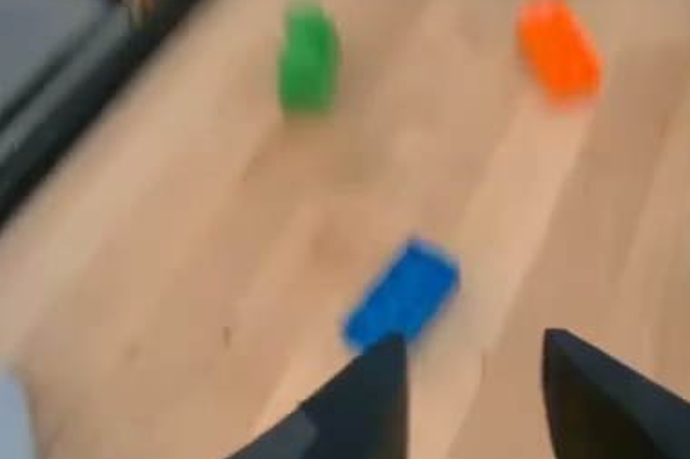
<question>If the gripper were to line up with the blue block located at (400, 291), would it shift left or right?</question>
<answer>Left, judging by the image.</answer>
<question>Distance from the jaw tips to the blue block located at (400, 291) along the approach axis?</question>
<answer>Still 179 millimeters.</answer>
